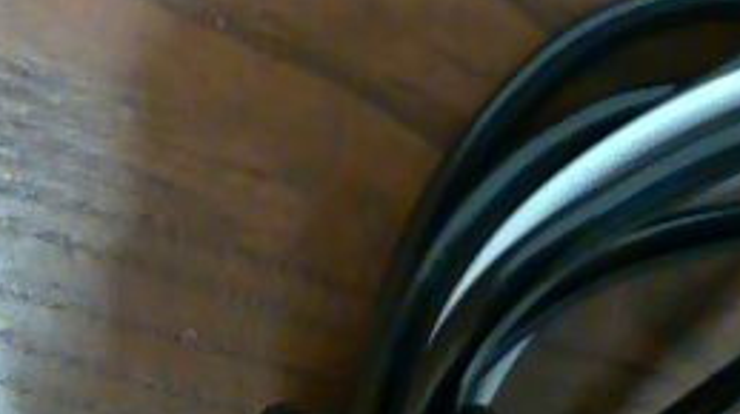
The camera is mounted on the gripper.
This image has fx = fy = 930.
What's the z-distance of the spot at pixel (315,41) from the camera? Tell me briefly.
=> Close to 3.5 inches.
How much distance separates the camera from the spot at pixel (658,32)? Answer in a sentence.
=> The camera is 3.5 inches from the spot at pixel (658,32).
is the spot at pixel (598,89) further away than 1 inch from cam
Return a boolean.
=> true
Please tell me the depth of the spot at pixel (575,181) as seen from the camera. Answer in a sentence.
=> The spot at pixel (575,181) sits about 3.4 inches away.
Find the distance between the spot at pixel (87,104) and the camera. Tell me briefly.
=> 3.5 inches from the camera.
